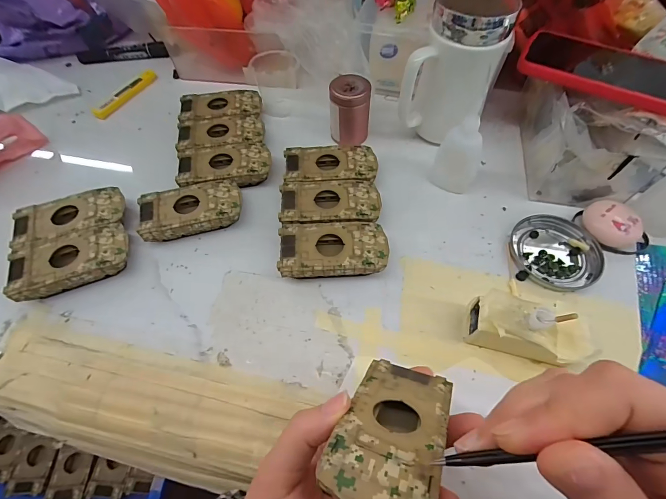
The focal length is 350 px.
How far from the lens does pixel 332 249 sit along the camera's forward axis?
30.9 centimetres

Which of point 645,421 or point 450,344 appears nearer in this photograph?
point 645,421

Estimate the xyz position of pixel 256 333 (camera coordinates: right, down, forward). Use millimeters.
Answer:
(-65, 71, 293)

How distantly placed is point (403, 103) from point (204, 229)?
0.246m

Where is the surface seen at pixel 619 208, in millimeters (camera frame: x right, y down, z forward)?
(272, -39, 329)

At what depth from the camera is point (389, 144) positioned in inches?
16.21

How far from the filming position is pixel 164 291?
0.316 meters

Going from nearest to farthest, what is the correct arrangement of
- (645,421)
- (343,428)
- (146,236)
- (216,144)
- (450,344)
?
(645,421) → (343,428) → (450,344) → (146,236) → (216,144)

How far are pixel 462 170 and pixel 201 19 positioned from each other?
0.360 m

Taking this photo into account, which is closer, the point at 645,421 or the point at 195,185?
the point at 645,421

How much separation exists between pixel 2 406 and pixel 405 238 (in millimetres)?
364

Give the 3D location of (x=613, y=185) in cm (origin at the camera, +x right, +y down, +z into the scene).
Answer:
(27.1, -6.2, 33.4)

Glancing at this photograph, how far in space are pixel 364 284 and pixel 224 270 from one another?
0.132 metres

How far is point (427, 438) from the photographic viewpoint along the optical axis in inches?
6.47

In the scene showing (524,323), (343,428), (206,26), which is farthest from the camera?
(206,26)

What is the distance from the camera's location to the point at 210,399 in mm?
258

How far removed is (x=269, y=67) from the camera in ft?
1.486

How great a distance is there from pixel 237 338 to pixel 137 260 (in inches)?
5.23

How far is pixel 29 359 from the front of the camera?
0.283m

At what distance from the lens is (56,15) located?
1.546ft

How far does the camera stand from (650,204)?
1.097ft

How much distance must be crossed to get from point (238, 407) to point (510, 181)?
0.348m

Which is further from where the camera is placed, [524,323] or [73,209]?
[73,209]
